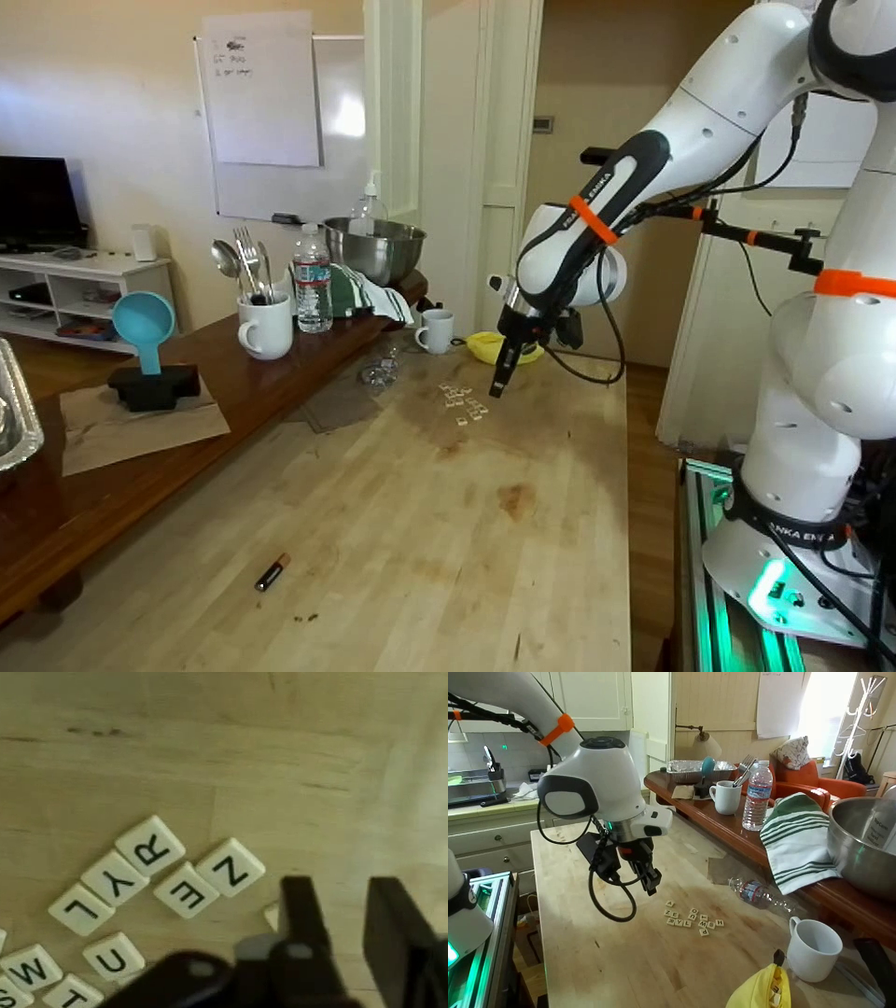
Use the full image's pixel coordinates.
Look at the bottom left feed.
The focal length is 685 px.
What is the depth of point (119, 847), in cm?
24.4
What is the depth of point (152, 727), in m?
0.223
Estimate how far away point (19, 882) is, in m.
0.258
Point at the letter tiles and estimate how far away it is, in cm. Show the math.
Pixel: (150, 847)
Edges: (129, 861), (172, 831)
Apparent span = √((172 − 129)² + (861 − 831)²) = 52 px
Actual span ≈ 2.0 cm
Depth = focal length × actual span / apparent span = 685 × 2.0 / 52 = 26.3 cm
